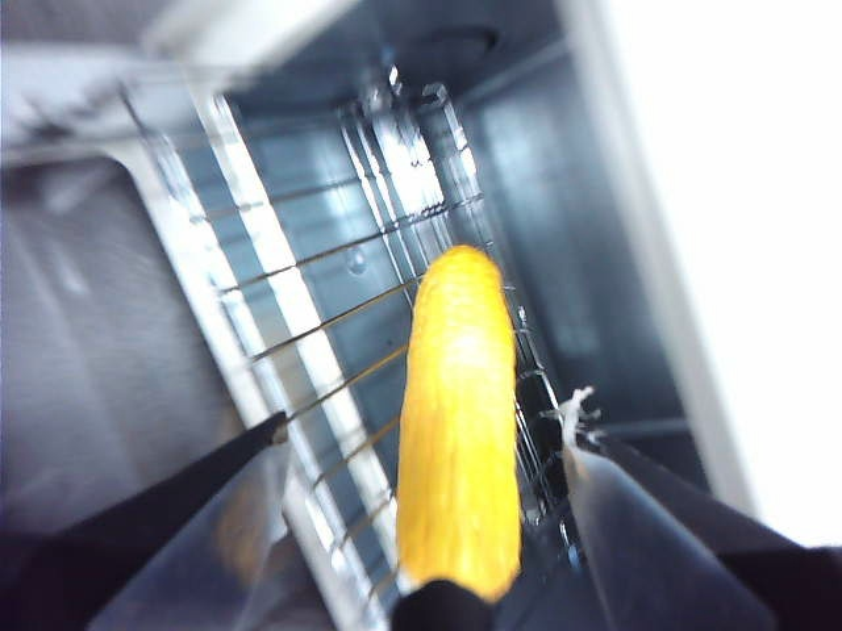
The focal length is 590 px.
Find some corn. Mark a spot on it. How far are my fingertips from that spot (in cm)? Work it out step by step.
Where the fingertips would meet: pixel (430, 427), depth ≈ 13.4 cm
Corn: pixel (457, 485), depth ≈ 11.0 cm
Forward = object depth - fingertip depth = 11.0 - 13.4 = -2.4 cm
Right of the fingertips ≈ 0.5 cm
Down from the fingertips ≈ 0.6 cm
Total distance = √(forward² + right² + down²) = √((-2.4)² + 0.5² + 0.6²) = 2.5 cm
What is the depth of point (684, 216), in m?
0.15
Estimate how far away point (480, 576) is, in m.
0.10
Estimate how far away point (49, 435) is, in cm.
20.4
